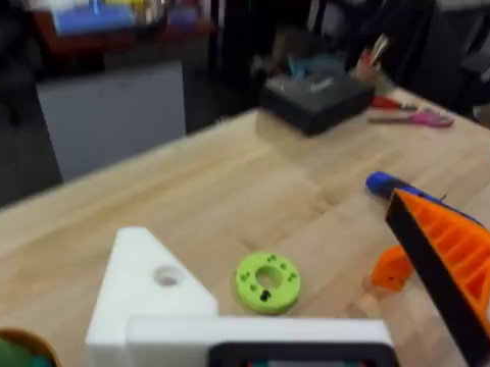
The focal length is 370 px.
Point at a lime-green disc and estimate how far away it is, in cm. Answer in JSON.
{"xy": [271, 297], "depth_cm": 47.7}
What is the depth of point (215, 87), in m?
2.569
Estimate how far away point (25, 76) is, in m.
2.717
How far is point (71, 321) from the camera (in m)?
0.462
